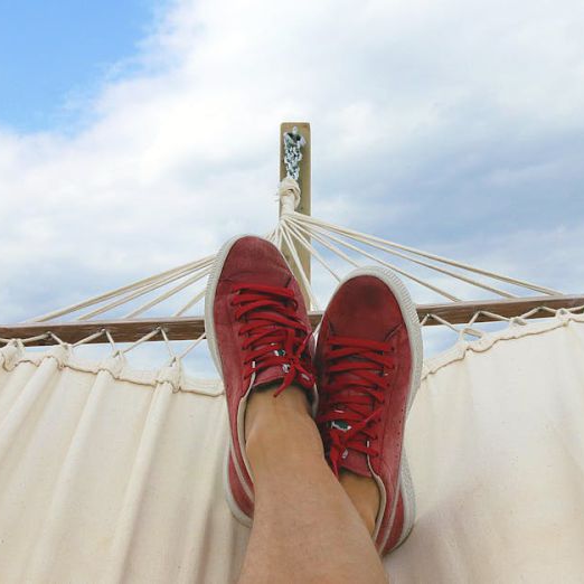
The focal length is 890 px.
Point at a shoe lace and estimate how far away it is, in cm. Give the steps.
Pixel: (354, 395)
Edge pixels: (338, 474), (361, 339)
Size in the image = √((361 - 338)² + (474 - 339)²) = 137 px
True size ≈ 12.2 cm
Distance = focal length × true size / size in the image = 890 × 12.2 / 137 = 79.3 cm
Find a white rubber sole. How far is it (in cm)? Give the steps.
Pixel: (219, 369)
Edge pixels: (219, 248), (239, 521)
Size in the image = √((239 - 219)² + (521 - 248)²) = 274 px
True size ≈ 27.4 cm
Distance = focal length × true size / size in the image = 890 × 27.4 / 274 = 89.0 cm
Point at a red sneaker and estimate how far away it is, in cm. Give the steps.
Pixel: (255, 342)
Edge pixels: (246, 524), (260, 237)
Size in the image = √((260 - 246)² + (524 - 237)²) = 287 px
True size ≈ 27.6 cm
Distance = focal length × true size / size in the image = 890 × 27.6 / 287 = 85.6 cm
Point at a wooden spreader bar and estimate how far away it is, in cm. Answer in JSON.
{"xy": [195, 323], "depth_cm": 122.0}
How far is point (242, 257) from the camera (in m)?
0.919
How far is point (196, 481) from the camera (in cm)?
84.2
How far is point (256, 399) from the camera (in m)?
0.772
